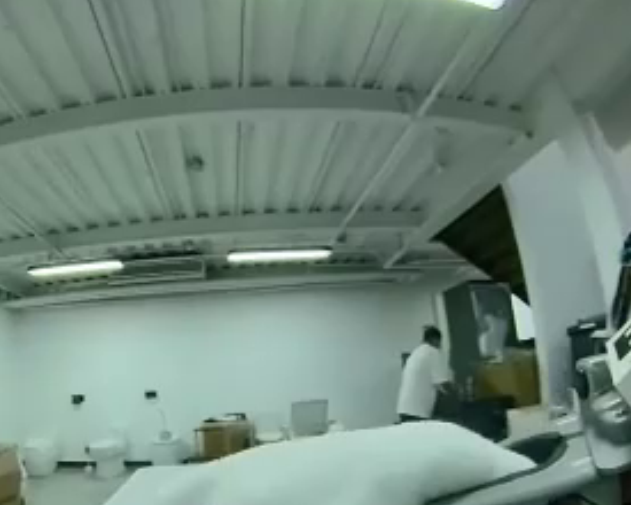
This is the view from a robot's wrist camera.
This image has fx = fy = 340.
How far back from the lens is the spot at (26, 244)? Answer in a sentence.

Relative to the camera, the spot at (26, 244) sits at a depth of 10.3 feet.

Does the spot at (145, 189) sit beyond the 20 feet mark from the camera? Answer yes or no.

No

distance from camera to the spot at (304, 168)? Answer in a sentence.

The distance between the lens and the spot at (304, 168) is 10.5 feet.

